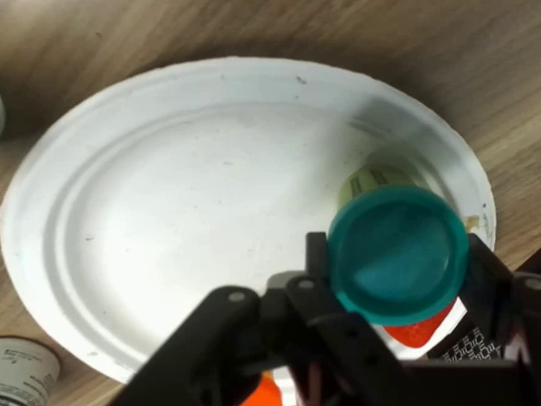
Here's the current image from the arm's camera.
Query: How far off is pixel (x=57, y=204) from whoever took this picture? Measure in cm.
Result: It's 18.6 cm away.
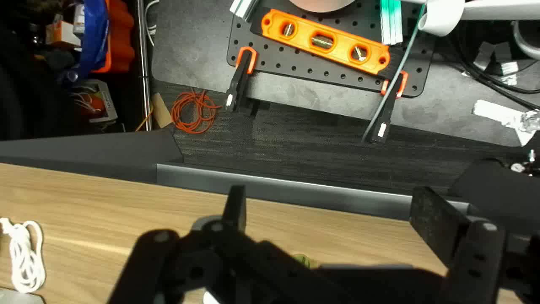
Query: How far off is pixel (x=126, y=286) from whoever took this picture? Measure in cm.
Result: It's 8.5 cm away.
